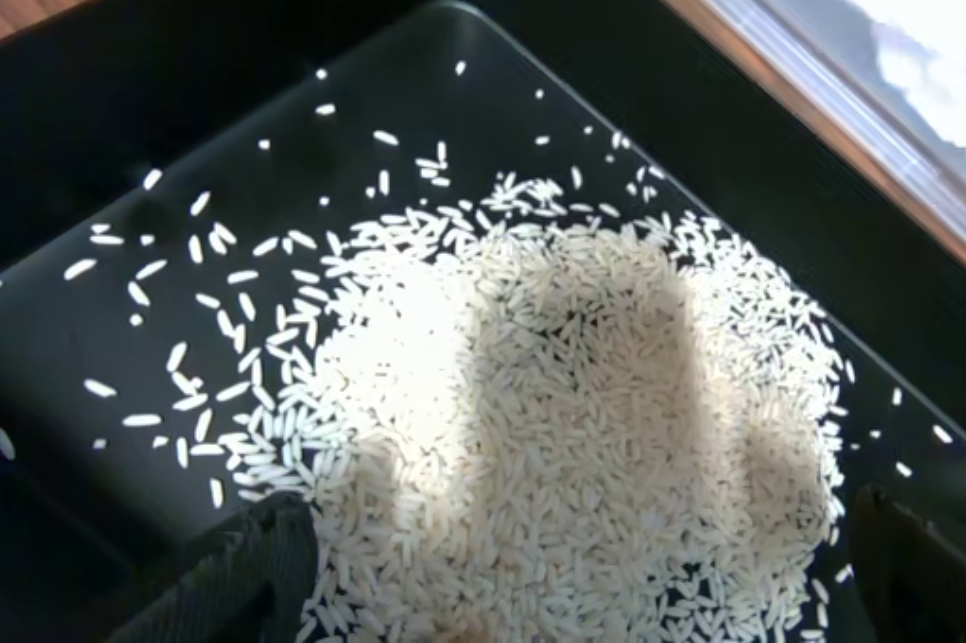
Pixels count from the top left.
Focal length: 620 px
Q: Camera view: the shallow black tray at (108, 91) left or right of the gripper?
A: left
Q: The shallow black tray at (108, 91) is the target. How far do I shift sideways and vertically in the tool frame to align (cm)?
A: 9.8 left, then 5.6 up
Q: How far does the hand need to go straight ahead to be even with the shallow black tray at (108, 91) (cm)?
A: 6.4
